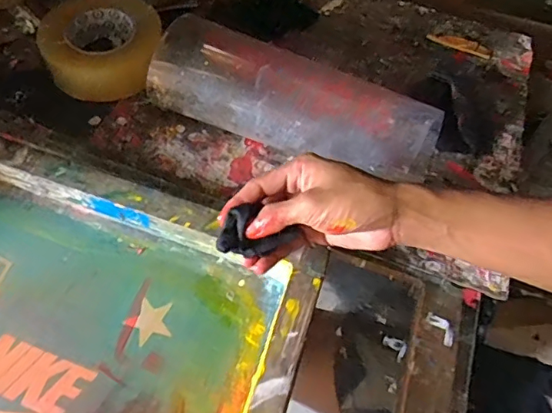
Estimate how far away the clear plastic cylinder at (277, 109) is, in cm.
52.7
